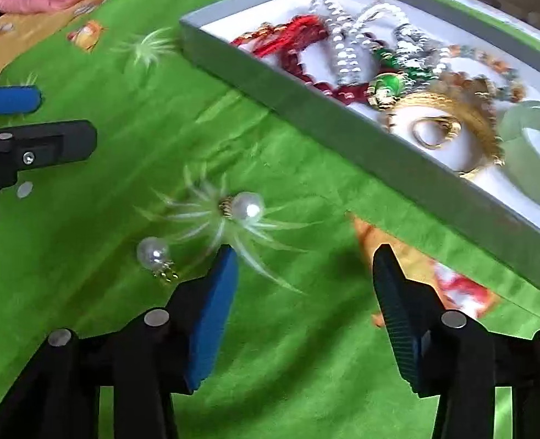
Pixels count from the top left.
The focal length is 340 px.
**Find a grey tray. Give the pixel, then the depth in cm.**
column 413, row 188, 13.6 centimeters

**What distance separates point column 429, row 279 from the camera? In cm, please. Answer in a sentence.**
I'd estimate 12.4 centimeters.

